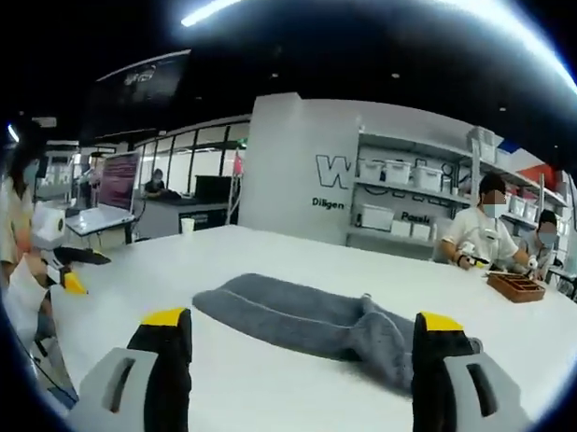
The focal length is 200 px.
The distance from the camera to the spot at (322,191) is 9 ft.
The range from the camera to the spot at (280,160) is 9 ft.
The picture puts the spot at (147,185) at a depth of 9 ft.
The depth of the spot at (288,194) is 10 ft.
